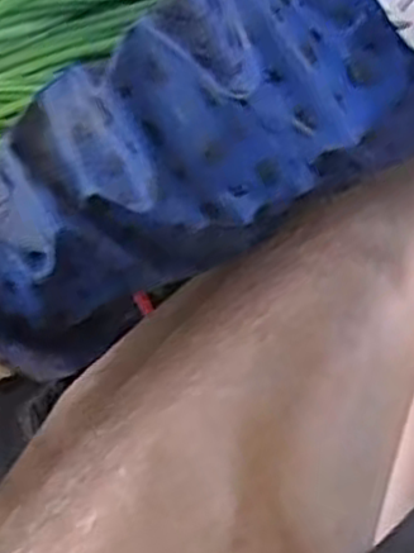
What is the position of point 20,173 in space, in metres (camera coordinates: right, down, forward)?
(-0.071, -0.039, 0.335)

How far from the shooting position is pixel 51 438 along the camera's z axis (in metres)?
0.40

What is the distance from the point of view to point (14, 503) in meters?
0.37

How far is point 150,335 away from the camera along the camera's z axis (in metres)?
0.41

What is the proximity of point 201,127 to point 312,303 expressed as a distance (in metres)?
0.08

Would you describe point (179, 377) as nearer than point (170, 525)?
No

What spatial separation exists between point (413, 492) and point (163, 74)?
17.8 cm

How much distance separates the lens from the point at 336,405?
0.33m

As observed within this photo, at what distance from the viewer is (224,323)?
367mm

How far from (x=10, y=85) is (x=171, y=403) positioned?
0.753 feet

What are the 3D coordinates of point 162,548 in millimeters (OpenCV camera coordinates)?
(-16, 97, 316)

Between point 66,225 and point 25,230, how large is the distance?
0.079 feet

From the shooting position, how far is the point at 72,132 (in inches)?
14.05

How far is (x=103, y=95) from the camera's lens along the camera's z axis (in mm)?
334

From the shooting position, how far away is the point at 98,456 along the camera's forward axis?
35.3 cm

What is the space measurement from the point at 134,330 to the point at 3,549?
0.12 m

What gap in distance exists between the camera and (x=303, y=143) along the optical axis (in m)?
0.32

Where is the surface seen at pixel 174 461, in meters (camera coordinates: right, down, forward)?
(-0.012, 0.068, 0.327)

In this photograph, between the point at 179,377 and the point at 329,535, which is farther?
the point at 179,377

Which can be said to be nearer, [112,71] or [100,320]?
[112,71]

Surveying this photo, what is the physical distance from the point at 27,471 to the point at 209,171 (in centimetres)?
15.6
